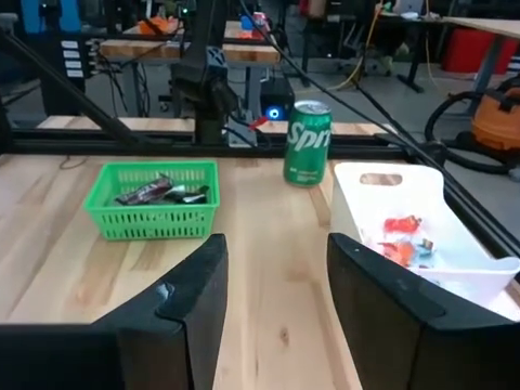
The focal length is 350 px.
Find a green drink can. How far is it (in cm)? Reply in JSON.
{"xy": [308, 141], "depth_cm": 50.5}
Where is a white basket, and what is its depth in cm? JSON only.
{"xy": [417, 234], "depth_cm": 44.4}
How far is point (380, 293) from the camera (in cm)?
7.3
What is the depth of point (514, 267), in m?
0.298
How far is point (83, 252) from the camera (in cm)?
40.8
